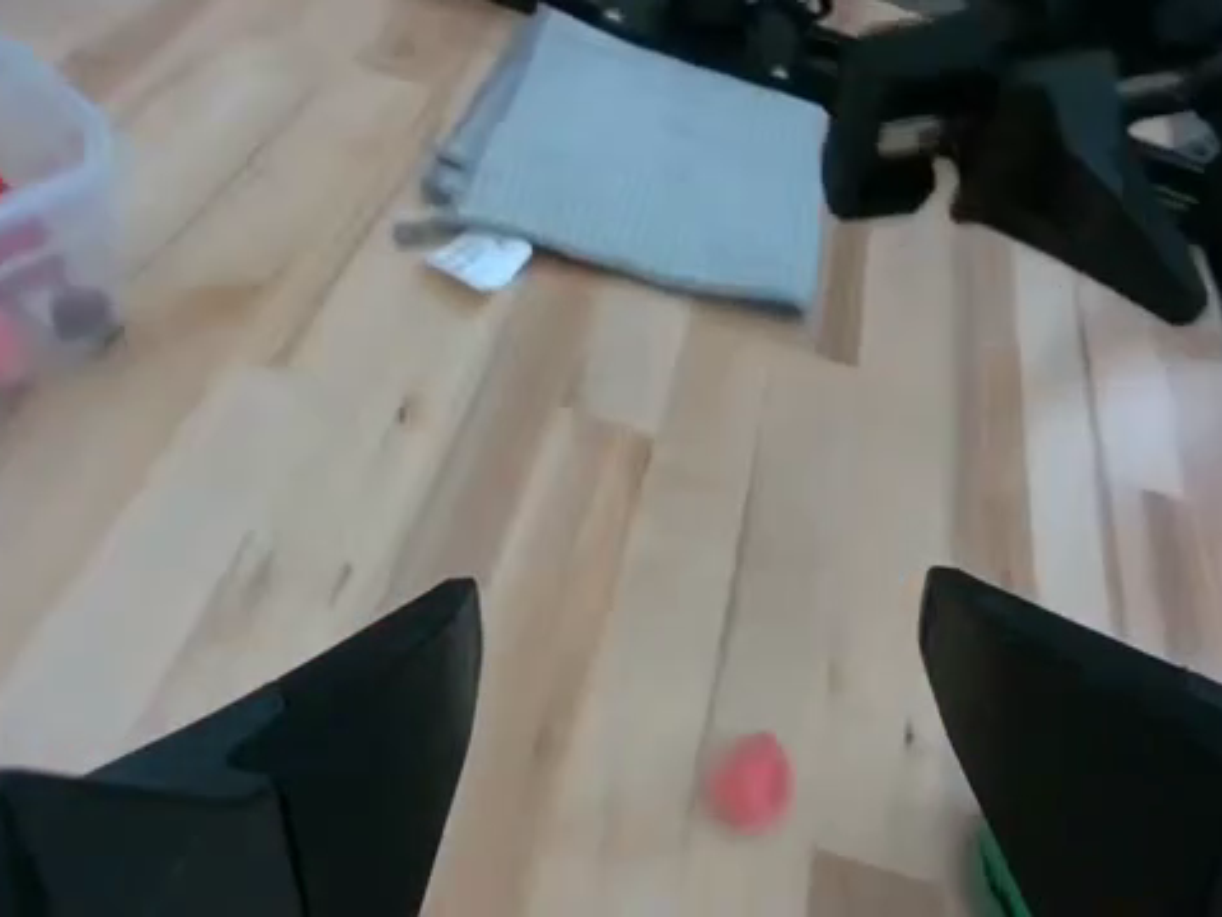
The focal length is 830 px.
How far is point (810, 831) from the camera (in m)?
0.28
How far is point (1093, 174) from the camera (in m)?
0.23
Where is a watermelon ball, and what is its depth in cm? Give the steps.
Pixel: (752, 778)
Edge pixels: (719, 819), (786, 752)
Apparent size = sqrt((786 - 719)^2 + (819 - 752)^2) = 95 px
Actual size ≈ 3.3 cm
Distance = focal length * actual size / apparent size = 830 * 3.3 / 95 = 28.8 cm
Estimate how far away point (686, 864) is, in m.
0.27
